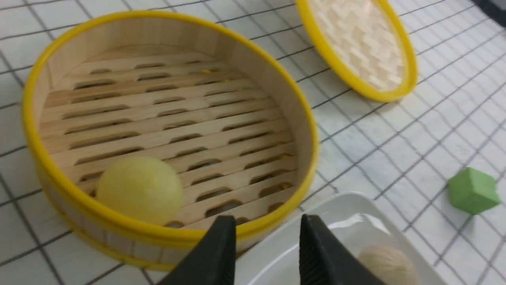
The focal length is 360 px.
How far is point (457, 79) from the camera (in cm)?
55.6
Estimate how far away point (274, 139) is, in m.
0.310
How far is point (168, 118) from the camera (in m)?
0.286
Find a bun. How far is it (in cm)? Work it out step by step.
Location: (138, 189)
Edges: (101, 176), (182, 199)
Size in the image = √((182 − 101)² + (199 − 176)²) = 84 px
Actual size ≈ 5.5 cm
Depth = focal length × actual size ÷ size in the image = 360 × 5.5 ÷ 84 = 23.6 cm
